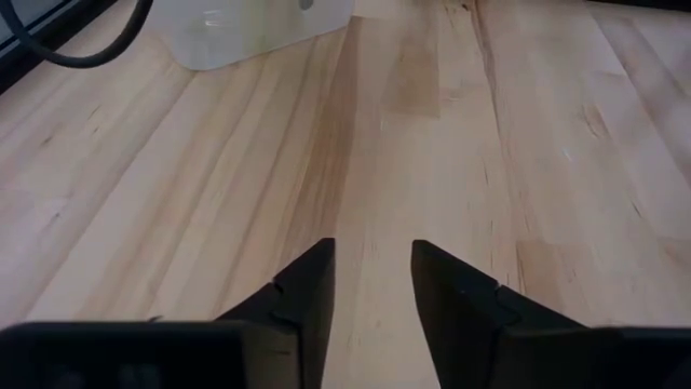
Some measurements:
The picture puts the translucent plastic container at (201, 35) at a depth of 28.1 centimeters.
